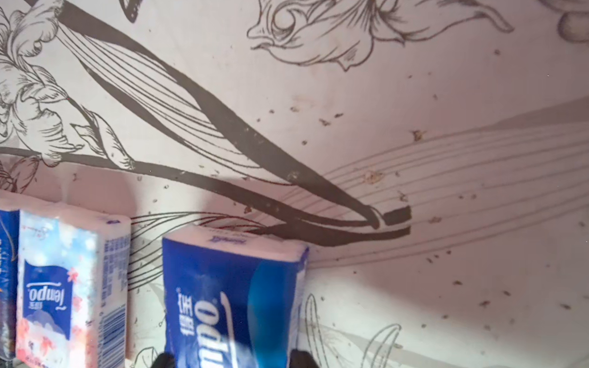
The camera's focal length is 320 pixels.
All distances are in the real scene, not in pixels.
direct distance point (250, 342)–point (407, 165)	0.076 m
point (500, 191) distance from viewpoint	0.115 m
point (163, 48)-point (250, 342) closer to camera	Point (250, 342)
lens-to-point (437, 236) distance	0.119 m
